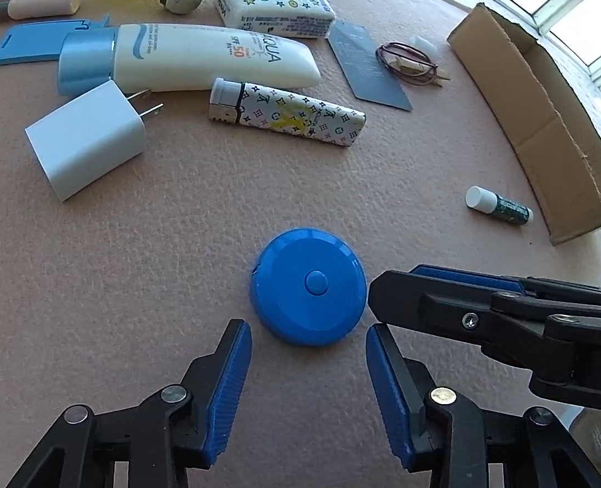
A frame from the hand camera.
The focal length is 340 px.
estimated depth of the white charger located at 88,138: 111 mm
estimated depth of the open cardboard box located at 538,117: 236 mm
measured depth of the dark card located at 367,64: 227 mm
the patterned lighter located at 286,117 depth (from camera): 163 mm
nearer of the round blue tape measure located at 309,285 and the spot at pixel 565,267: the round blue tape measure located at 309,285
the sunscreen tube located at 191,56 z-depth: 140 mm
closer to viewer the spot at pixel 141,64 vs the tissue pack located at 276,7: the spot at pixel 141,64
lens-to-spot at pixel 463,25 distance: 277 mm
